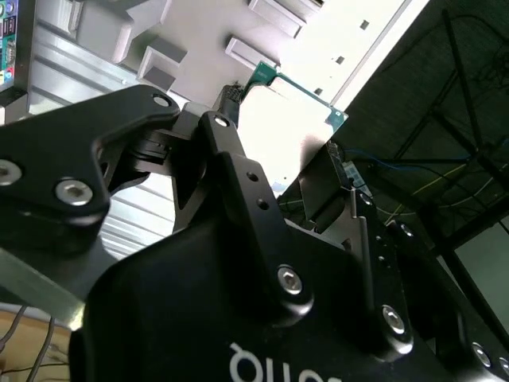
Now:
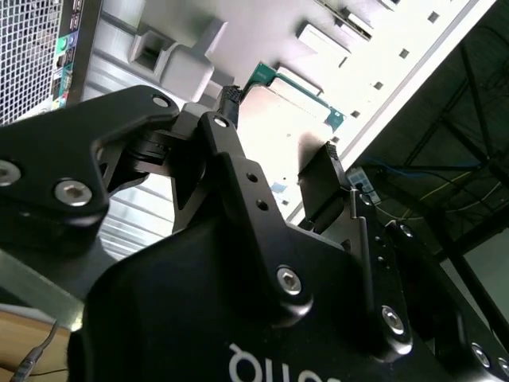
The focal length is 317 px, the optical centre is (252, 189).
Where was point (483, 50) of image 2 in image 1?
[474, 41]
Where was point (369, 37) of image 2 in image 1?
[323, 4]
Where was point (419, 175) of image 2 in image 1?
[411, 169]
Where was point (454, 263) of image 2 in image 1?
[446, 259]
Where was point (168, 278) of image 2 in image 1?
on the gripper
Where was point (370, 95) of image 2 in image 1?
[332, 70]
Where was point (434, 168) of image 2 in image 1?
[424, 161]
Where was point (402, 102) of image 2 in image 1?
[367, 78]
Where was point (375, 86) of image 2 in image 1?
[338, 60]
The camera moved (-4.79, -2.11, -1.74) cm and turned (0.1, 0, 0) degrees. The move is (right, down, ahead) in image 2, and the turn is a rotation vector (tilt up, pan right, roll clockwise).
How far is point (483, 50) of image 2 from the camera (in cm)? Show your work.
Match in image 1: (474, 41)
Lens distortion: small
Without the rotation = (474, 41) rotated by (-0.1, 0, 0) degrees = (474, 42)
Disparity in x = 474 − 483 = -9 px, too small to triangulate
Estimated depth ≈ 108.2 cm
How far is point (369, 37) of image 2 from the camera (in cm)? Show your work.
Match in image 1: (323, 4)
Lens distortion: small
Without the rotation = (323, 4) rotated by (-0.1, 0, 0) degrees = (323, 5)
Disparity in x = 323 − 369 = -46 px
Pixels from centre = 323 − 252 = 71 px
Depth = (focal length × move right − pixels from centre × move ahead) ÷ disparity = (317 × (-4.79) − 71 × (-1.74)) ÷ (-46) = (-1518.43 − (-123.54)) ÷ (-46) = -1394.89 ÷ (-46) = 30.3 cm
